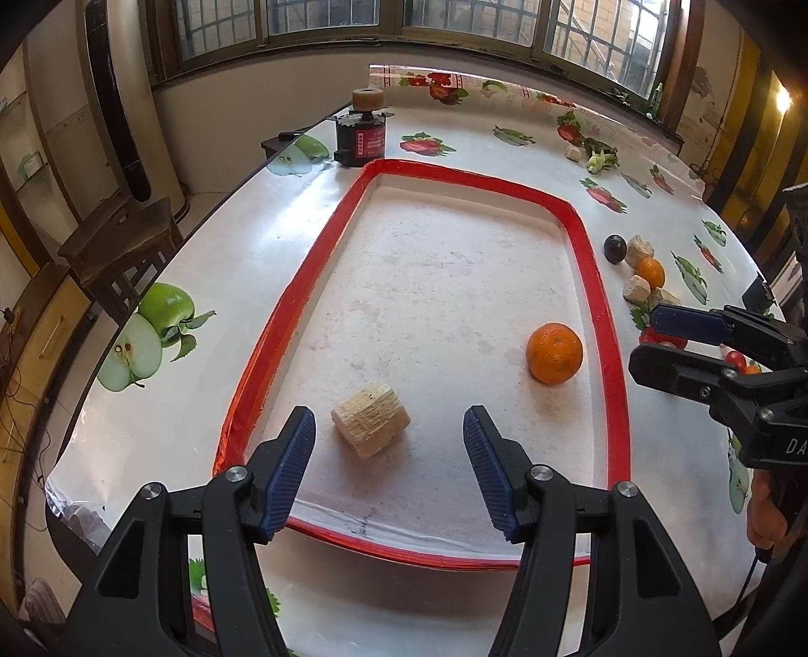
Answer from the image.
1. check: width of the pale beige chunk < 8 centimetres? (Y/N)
Y.
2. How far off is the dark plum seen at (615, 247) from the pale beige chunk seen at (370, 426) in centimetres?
28.6 centimetres.
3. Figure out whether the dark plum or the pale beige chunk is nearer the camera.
The pale beige chunk.
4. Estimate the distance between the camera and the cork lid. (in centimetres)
26.5 centimetres.
